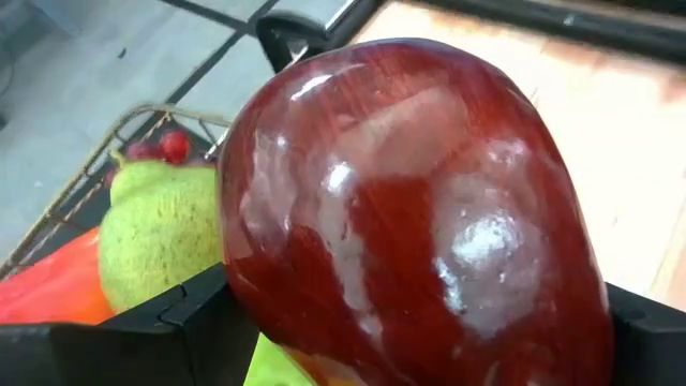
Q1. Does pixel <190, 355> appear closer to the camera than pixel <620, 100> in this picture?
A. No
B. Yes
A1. B

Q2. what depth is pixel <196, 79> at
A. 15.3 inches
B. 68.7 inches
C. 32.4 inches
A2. B

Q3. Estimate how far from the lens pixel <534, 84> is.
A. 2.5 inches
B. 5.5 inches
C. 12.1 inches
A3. C

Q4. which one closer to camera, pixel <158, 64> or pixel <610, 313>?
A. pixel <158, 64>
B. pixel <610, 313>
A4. B

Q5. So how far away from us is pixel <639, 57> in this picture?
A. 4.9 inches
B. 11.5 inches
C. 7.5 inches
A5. B

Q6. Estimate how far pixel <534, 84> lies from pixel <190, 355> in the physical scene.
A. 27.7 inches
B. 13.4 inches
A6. B

